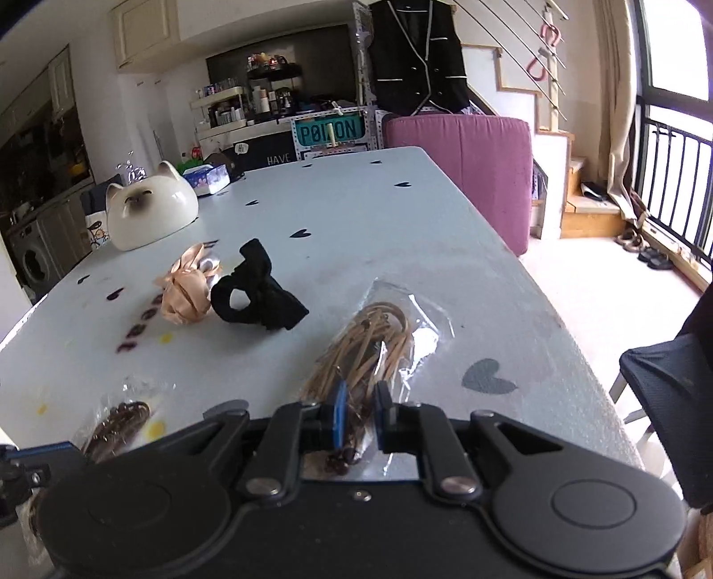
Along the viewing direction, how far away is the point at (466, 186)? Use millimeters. About 1525 mm.
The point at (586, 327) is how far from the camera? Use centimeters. I'd estimate 122.9 cm.
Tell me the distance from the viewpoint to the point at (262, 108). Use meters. Its depth is about 1.543 m.
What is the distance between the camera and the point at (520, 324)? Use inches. The camera is 8.2 in from the point at (520, 324).
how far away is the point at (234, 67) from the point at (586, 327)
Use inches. Close to 98.9 in.
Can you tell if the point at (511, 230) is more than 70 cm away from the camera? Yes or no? Yes.
